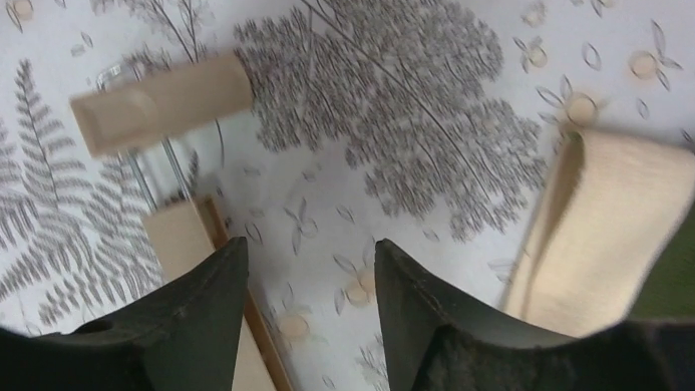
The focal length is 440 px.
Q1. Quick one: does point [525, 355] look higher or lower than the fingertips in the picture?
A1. Lower.

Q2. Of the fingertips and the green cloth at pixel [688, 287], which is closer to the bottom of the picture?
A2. The green cloth at pixel [688, 287].

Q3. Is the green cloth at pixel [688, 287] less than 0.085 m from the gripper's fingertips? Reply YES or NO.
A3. NO.

